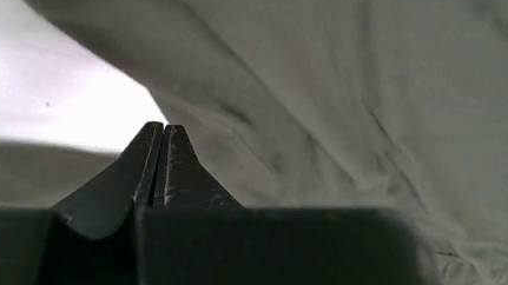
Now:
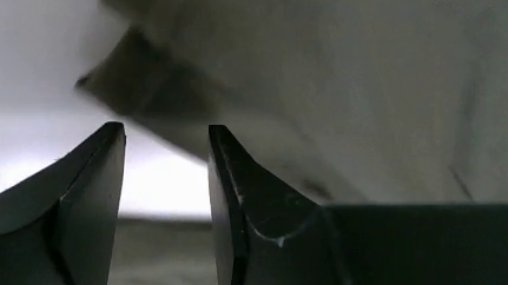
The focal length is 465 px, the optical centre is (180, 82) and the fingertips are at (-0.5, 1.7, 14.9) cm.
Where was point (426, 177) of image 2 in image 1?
[327, 88]
